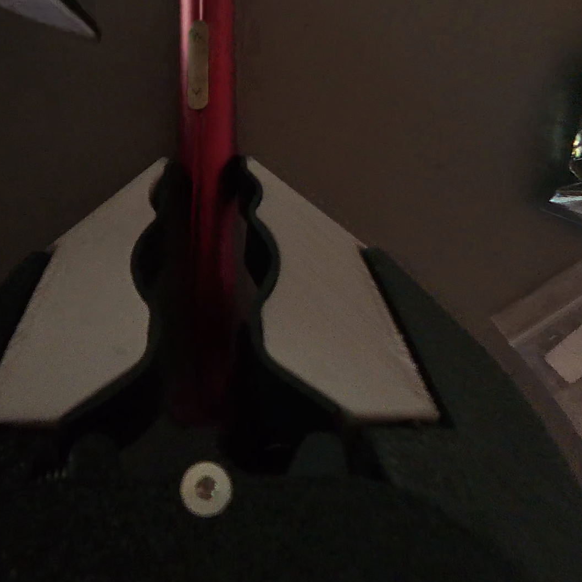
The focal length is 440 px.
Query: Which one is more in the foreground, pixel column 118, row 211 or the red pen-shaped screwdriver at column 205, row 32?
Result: Pixel column 118, row 211
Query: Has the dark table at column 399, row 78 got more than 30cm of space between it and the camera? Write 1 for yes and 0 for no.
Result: 0
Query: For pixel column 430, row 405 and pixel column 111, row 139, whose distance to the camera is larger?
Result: Pixel column 111, row 139
